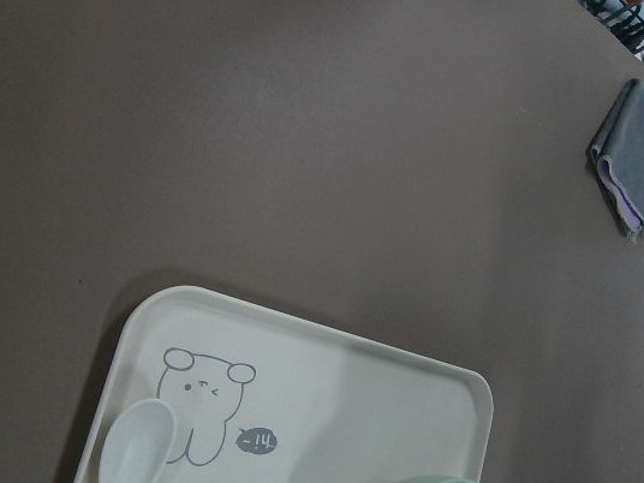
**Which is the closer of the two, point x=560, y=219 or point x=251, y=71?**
Point x=251, y=71

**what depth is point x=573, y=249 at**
538 mm

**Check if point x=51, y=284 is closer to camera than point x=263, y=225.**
Yes

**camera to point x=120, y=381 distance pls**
293 mm

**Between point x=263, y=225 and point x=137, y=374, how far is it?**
114 mm

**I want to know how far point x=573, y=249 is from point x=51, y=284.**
458 mm

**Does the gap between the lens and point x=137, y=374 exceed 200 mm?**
Yes

